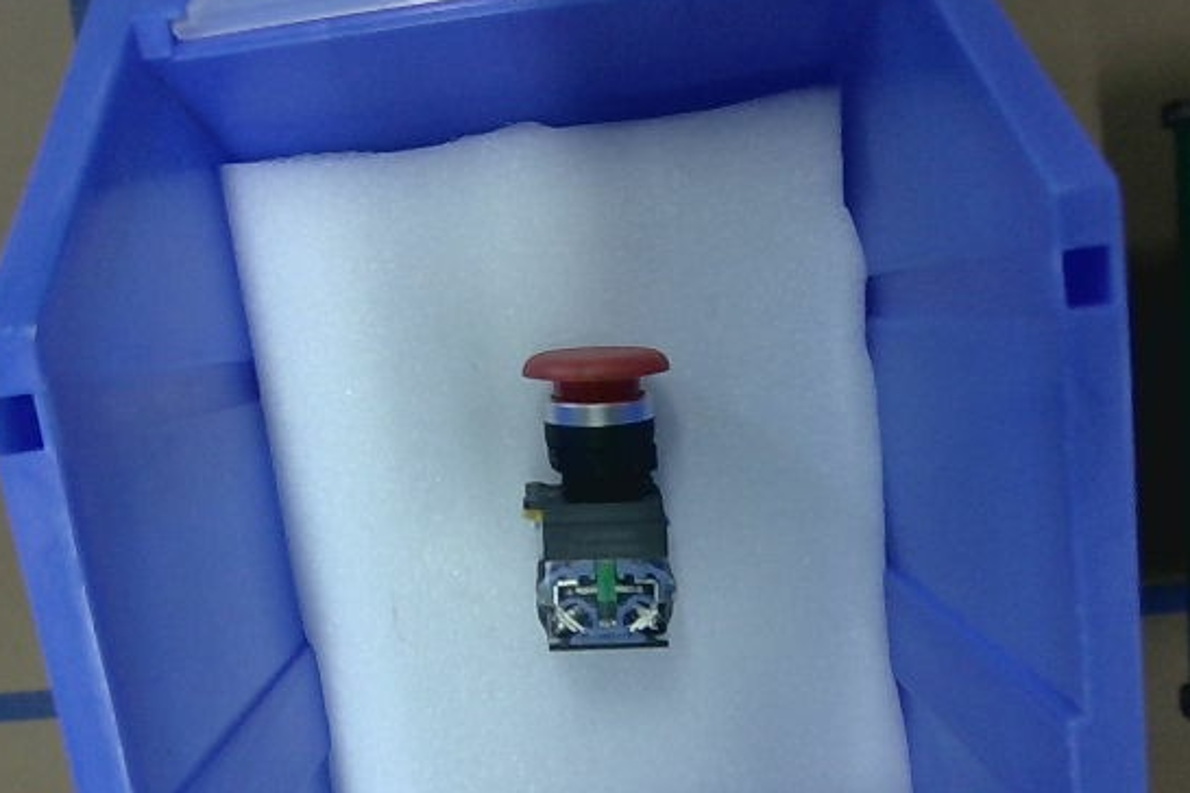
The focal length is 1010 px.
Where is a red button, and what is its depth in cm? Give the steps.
Pixel: (585, 373)
Edge pixels: (524, 374), (654, 374)
Size in pixels = 654 - 524 = 130 px
Actual size ≈ 3.3 cm
Distance from the camera = focal length × actual size / size in pixels = 1010 × 3.3 / 130 = 25.6 cm
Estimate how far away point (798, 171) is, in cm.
27.6
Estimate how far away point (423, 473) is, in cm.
29.0
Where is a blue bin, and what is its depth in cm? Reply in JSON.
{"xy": [112, 345], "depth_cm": 20.9}
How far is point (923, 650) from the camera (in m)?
0.268
